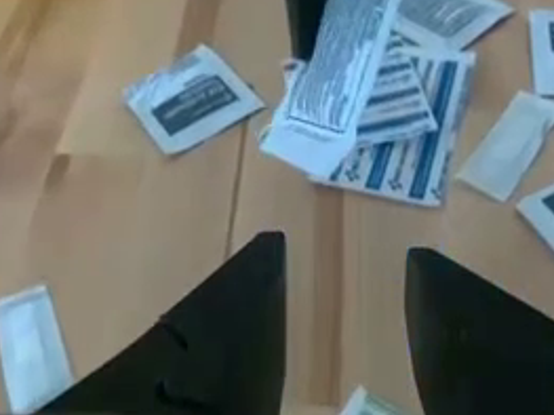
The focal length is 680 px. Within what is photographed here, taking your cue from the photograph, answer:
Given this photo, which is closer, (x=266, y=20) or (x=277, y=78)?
(x=277, y=78)

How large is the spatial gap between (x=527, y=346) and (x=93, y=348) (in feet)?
0.656

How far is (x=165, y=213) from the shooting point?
0.280m

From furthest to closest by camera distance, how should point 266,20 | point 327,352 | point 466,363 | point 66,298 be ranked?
point 266,20 → point 66,298 → point 327,352 → point 466,363

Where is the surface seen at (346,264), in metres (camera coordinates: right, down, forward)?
(0.026, 0.021, 0.257)

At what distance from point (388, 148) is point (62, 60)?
0.176 m

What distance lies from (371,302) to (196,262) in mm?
68

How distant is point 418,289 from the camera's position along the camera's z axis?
9.7 cm

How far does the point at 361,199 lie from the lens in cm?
27.4

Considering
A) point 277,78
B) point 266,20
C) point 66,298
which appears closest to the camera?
point 66,298

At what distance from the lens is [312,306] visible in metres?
0.248

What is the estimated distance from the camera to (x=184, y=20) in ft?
1.167

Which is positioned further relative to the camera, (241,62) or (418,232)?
(241,62)

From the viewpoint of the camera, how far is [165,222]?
277mm

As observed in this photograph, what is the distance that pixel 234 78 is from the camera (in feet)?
1.059

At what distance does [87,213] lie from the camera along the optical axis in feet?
0.931

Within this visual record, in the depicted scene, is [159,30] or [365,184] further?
[159,30]

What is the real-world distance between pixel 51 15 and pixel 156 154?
13.1 centimetres

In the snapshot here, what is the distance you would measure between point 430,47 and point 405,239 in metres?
0.111

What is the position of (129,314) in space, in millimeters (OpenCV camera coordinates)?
(-54, 39, 253)

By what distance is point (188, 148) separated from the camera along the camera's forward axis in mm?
299

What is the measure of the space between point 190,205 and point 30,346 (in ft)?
0.263

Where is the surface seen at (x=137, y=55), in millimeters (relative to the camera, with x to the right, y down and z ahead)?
(-71, -77, 341)
